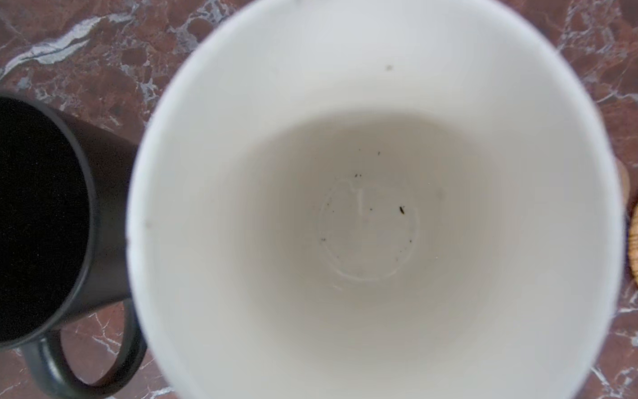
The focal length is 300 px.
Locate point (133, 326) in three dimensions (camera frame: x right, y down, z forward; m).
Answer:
(-0.100, 0.065, 0.175)

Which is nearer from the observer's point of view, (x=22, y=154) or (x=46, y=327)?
(x=46, y=327)

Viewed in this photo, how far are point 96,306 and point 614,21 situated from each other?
31.8cm

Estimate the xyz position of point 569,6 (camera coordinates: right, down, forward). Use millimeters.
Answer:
(163, -117, 186)

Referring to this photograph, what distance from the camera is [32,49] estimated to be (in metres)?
0.267

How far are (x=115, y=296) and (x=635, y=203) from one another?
290mm

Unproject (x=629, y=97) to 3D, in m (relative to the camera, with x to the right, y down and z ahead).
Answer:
(0.197, -0.060, 0.176)

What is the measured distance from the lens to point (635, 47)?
0.580ft

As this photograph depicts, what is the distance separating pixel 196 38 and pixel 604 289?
0.266m

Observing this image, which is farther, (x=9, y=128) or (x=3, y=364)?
(x=3, y=364)

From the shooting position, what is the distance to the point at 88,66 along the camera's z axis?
0.256m

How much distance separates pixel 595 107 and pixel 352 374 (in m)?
0.221

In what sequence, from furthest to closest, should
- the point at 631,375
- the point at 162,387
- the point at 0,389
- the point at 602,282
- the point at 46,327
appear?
the point at 0,389 > the point at 162,387 > the point at 631,375 > the point at 46,327 > the point at 602,282

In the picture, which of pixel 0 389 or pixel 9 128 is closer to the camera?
pixel 9 128

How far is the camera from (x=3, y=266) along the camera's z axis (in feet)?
0.507

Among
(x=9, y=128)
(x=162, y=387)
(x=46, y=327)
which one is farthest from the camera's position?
(x=162, y=387)

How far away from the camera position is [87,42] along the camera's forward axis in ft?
0.843

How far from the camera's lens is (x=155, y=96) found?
243mm

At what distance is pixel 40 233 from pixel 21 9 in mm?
201

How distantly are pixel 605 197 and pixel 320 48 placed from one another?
56 mm

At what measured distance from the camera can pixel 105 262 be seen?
0.121m

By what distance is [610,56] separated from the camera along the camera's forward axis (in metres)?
0.180

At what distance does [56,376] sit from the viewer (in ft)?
0.439
